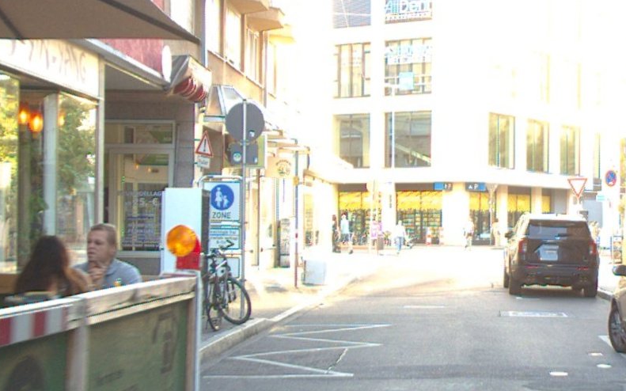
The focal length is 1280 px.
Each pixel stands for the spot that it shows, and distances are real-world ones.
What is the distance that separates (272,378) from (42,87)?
7.55 m

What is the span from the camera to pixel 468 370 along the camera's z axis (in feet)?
44.1

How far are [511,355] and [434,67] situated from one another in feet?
215

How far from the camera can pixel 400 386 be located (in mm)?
12239

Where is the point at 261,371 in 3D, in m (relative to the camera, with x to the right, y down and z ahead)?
(-0.54, 1.80, 13.88)

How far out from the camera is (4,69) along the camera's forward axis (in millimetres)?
16928

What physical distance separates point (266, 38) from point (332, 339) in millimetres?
21385

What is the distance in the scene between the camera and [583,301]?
25084 mm

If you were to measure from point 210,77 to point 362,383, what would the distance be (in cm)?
1554

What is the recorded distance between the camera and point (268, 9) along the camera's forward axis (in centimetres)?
3376

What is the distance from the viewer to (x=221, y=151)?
3158cm

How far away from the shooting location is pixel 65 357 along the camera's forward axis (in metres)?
6.05

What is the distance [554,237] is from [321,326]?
914 centimetres

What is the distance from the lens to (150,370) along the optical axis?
7.62 m

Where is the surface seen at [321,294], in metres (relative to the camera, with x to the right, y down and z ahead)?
(0.20, 2.07, 28.21)

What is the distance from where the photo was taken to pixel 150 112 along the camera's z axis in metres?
28.4

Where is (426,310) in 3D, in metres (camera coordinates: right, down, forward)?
(2.03, 1.95, 22.75)
